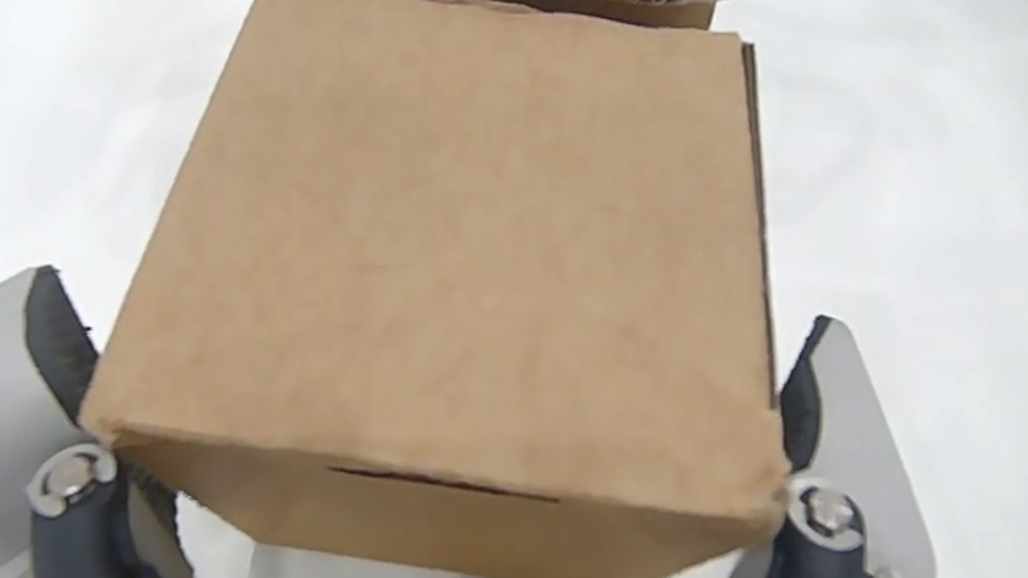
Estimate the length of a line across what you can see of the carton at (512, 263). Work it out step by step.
True size ≈ 8.2 cm
Edge pixels: (158, 223), (767, 293)
Size in the image = √((767 - 158)² + (293 - 223)²) = 613 px
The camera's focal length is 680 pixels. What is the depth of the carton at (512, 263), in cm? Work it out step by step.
Depth = focal length · true size / size in the image = 680 · 8.2 / 613 = 9.1 cm
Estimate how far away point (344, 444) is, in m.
0.08
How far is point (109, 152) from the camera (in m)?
0.20
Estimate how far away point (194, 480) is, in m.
0.10
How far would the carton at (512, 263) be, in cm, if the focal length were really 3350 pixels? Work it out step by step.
Depth = focal length · true size / size in the image = 3350 · 8.2 / 613 = 44.8 cm
